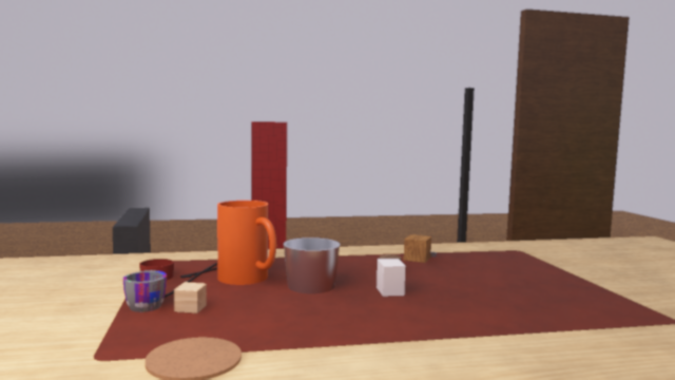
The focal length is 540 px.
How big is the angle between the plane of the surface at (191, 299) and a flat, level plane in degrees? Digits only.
90
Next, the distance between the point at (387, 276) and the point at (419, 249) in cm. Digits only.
20
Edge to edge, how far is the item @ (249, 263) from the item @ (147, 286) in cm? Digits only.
11
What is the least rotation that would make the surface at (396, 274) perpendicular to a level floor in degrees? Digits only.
0
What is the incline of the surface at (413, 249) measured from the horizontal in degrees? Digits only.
90
